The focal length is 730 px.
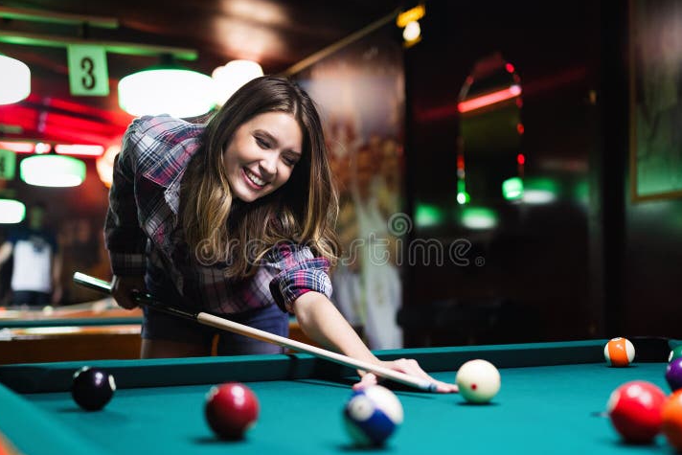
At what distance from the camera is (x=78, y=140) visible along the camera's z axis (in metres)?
10.2

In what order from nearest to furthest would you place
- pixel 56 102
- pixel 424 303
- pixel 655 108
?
1. pixel 655 108
2. pixel 424 303
3. pixel 56 102

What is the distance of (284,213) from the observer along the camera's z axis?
2286 mm

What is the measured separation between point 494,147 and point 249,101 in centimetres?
269

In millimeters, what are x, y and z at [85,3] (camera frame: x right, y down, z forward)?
(-1856, -1629, 5296)

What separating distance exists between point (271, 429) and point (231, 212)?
129 cm

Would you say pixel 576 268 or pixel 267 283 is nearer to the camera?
pixel 267 283

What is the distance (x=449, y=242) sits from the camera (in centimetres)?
496

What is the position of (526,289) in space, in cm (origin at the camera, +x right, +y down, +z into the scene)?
(108, 36, 424)

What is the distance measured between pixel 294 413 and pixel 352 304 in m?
5.21

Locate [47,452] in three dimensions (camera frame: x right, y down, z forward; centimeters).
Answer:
(-29, 23, 72)

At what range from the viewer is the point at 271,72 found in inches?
297

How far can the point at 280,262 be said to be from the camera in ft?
6.95

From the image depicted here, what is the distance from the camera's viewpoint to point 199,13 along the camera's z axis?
5.56 meters

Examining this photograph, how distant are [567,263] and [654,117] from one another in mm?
919

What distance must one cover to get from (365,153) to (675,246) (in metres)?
3.21

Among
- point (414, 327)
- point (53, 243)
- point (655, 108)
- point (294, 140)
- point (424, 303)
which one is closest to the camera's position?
point (294, 140)

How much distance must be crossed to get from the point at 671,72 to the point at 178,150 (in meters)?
2.36

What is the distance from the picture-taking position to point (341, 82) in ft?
21.8

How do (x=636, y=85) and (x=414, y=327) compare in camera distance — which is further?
(x=414, y=327)

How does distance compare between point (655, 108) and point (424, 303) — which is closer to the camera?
point (655, 108)

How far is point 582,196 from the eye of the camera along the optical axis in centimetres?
382

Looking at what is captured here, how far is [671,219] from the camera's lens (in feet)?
11.1
